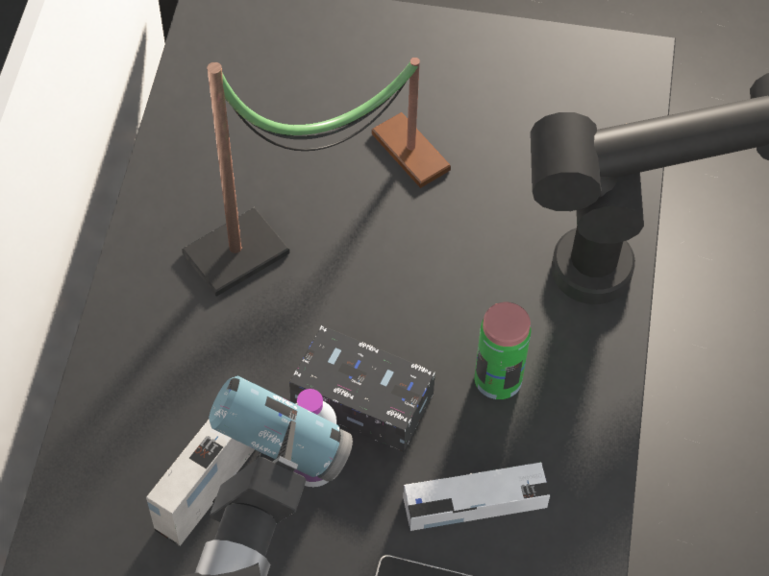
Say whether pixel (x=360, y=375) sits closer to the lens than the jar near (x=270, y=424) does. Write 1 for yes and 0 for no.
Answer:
0
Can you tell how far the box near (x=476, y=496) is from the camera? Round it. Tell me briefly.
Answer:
Its depth is about 2.0 m.
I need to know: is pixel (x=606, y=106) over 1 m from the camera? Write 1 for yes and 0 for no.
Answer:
1
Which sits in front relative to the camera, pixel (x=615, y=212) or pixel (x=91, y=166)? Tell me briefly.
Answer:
Pixel (x=615, y=212) sits closer.
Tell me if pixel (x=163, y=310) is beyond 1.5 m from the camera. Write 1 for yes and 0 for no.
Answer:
1
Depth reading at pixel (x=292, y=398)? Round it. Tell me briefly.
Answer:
The depth is 2.1 m.
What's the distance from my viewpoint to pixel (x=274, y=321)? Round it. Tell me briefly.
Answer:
Somewhere near 2.2 m.
